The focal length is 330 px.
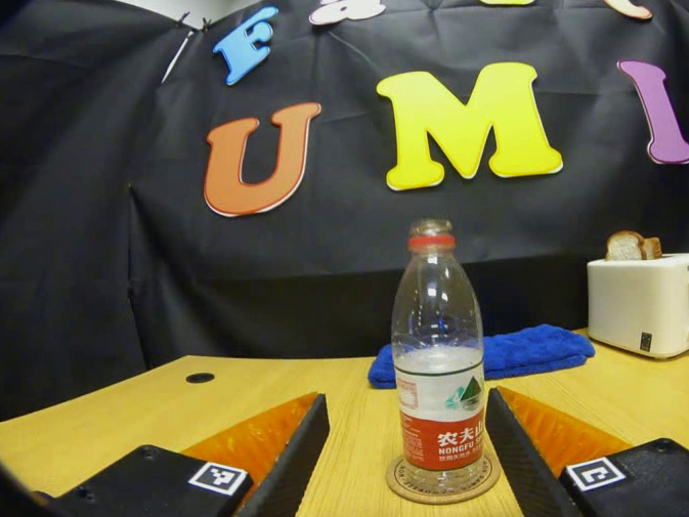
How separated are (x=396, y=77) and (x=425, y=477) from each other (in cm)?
73.6

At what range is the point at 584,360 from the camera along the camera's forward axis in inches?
13.25

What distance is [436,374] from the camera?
16.9 centimetres

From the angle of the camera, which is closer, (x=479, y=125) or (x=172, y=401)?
(x=172, y=401)

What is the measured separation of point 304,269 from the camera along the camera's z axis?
23.82 inches

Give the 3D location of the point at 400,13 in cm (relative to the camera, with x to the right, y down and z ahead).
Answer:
(9.6, -71.2, 59.7)

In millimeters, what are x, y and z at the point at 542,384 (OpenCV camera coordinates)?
(237, 183, 320)

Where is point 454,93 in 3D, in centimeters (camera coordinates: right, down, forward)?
(20.0, -37.5, 54.0)

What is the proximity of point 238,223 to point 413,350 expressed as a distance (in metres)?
0.56

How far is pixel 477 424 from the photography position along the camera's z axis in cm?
17.0

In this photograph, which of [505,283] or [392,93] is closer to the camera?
[505,283]

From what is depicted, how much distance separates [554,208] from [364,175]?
0.36 metres

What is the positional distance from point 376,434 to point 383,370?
0.503 ft

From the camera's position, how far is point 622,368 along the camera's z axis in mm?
286

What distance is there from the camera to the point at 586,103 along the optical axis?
1.463 feet

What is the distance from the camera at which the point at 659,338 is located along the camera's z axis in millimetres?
258

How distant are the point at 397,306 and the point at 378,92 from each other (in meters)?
0.59

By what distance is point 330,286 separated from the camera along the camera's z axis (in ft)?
1.95

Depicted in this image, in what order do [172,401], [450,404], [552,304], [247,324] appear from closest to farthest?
[450,404] → [172,401] → [552,304] → [247,324]

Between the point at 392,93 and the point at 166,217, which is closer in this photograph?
the point at 392,93

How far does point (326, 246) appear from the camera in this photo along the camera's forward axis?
598 millimetres

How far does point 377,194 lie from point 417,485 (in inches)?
20.35

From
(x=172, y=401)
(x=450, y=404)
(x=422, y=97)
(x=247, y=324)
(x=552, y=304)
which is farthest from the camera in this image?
(x=247, y=324)
